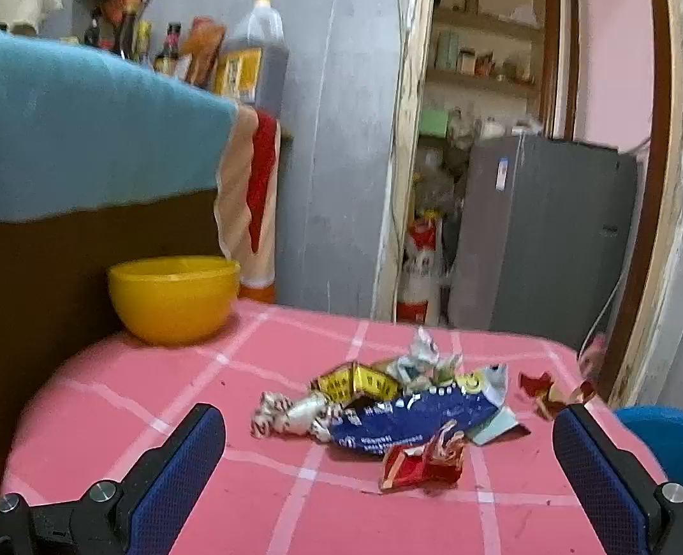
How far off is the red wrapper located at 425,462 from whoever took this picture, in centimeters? 20.6cm.
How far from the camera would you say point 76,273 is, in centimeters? 27.4cm.
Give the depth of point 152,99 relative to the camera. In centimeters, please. 27.5cm.
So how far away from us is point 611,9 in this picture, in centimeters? 111.4cm.
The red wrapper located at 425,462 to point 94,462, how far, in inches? 7.9in.
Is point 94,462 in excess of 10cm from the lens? Yes.
